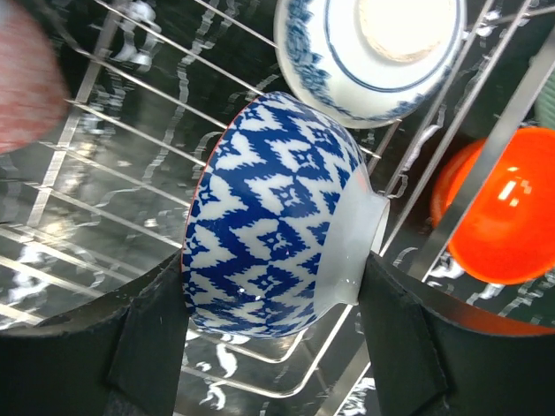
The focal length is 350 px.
Can you tell how much farther the camera is from the surface at (x=133, y=276) than from the blue-and-white bowl located at (x=277, y=208)? (Unit: mm)
166
Which is at less depth: the surface at (x=310, y=404) or the orange-red bowl located at (x=502, y=217)?
orange-red bowl located at (x=502, y=217)
Looking at this photo, what's the depth of the surface at (x=346, y=86)? (Unit: mm)
196
What depth would a depth sensor at the camera report for the surface at (x=136, y=329)? (Unit: mm)
87
distance from camera to the surface at (x=260, y=118)? (Unit: mm)
121
which of the surface at (x=233, y=200) and the surface at (x=435, y=339) does the camera see from farther away
surface at (x=233, y=200)
